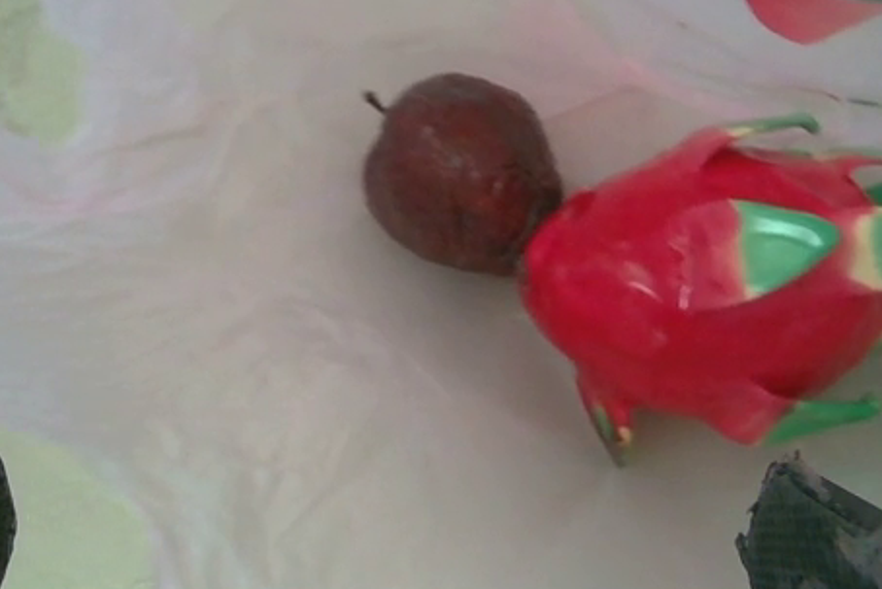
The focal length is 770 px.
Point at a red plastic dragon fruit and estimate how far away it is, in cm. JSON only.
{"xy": [712, 284], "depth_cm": 21.1}
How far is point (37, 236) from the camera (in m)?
0.381
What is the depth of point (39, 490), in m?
0.310
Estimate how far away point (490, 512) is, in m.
0.278
